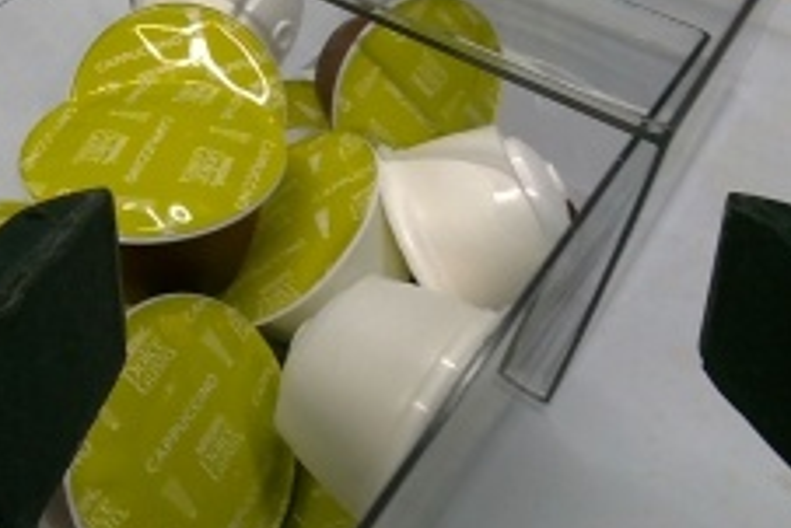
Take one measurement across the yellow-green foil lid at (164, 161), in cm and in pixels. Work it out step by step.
Actual size ≈ 5.2 cm
Endpoints: (22, 170), (284, 155)
Apparent size = √((284 − 22)² + (170 − 155)²) = 262 px
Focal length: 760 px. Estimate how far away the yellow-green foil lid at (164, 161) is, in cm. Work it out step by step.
Distance = focal length × actual size ÷ apparent size = 760 × 5.2 ÷ 262 = 15.1 cm
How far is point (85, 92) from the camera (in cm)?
18.7
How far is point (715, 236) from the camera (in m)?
0.27
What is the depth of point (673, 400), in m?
0.23
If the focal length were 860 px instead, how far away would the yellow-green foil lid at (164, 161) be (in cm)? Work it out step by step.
Distance = focal length × actual size ÷ apparent size = 860 × 5.2 ÷ 262 = 17.1 cm
